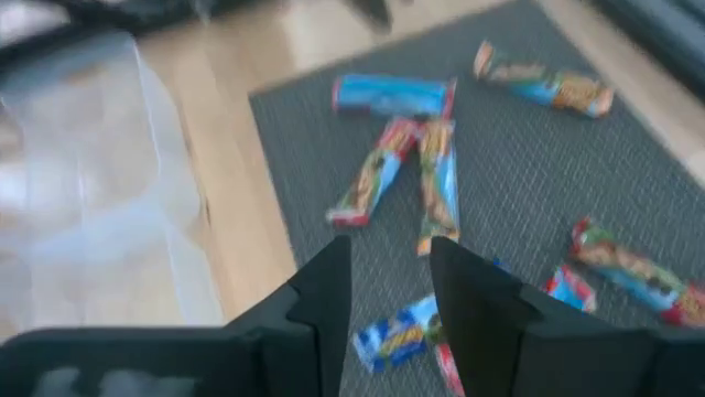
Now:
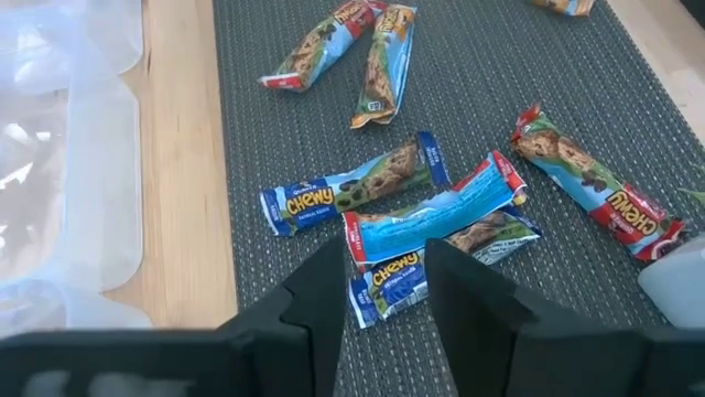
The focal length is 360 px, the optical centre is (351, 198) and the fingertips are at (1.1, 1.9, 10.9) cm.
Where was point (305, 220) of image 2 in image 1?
[399, 357]
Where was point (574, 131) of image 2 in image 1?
[620, 229]
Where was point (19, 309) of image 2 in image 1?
out of view
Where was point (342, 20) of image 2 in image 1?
[391, 150]
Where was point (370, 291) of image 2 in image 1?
out of view
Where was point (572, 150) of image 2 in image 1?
[631, 260]
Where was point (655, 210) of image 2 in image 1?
out of view
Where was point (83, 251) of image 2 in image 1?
out of view
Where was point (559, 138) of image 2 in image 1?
[616, 248]
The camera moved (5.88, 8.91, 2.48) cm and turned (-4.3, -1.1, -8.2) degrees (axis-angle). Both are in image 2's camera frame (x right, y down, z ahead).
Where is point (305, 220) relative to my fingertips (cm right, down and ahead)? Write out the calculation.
Same point in image 1: (399, 357)
Lens distortion: small
Without the rotation = (399, 357) rotated by (4.3, 1.1, 8.2) degrees = (384, 332)
Parallax in y = 332 - 220 = 112 px
Pixels from centre = 332 - 198 = 134 px
Depth = (focal length · move down - pixels from centre · move ahead) / parallax = (360 · 8.91 - 134 · 2.48) / 112 = (3207.6 - 332.32) / 112 = 2875.28 / 112 = 25.7 cm
Right of the camera = (x - centre x) · depth / focal length = (305 - 351) · 25.7 / 360 = -3.3 cm
Down from the camera = (y - centre y) · depth / focal length = (220 - 198) · 25.7 / 360 = 1.6 cm
Offset = (right, down, depth) - fingertips = (-3.3, 1.6, 25.7) - (1.1, 1.9, 10.9) = (-4.4, -0.3, 14.8) cm
Between the fingers? no
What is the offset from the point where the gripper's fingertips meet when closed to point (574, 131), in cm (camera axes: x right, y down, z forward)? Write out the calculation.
Same point in image 1: (620, 229)
Lens distortion: small
Without the rotation = (620, 229) rotated by (4.3, 1.1, 8.2) degrees = (623, 241)
Parallax in y = 241 - 131 = 110 px
Pixels from centre = 241 - 198 = 43 px
Depth = (focal length · move down - pixels from centre · move ahead) / parallax = (360 · 8.91 - 43 · 2.48) / 110 = (3207.6 - 106.64) / 110 = 3100.96 / 110 = 28.2 cm
Right of the camera ≈ 17.7 cm
Down from the camera ≈ -5.3 cm
Offset = (right, down, depth) - fingertips = (17.7, -5.3, 28.2) - (1.1, 1.9, 10.9) = (16.6, -7.2, 17.3) cm
Between the fingers? no
